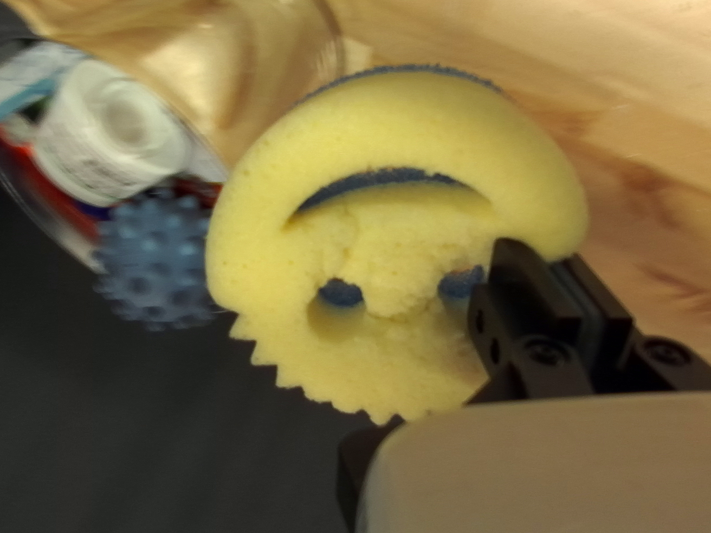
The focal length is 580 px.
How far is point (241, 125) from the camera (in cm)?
25.9
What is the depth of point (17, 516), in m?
0.477
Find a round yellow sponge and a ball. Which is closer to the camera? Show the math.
Round yellow sponge: pixel (380, 251), depth ≈ 15.3 cm
Ball: pixel (153, 268), depth ≈ 28.6 cm
Depths: 15.3 < 28.6
Closer to the camera: round yellow sponge
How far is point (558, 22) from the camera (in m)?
0.309
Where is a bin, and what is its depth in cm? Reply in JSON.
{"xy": [266, 56], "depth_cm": 29.4}
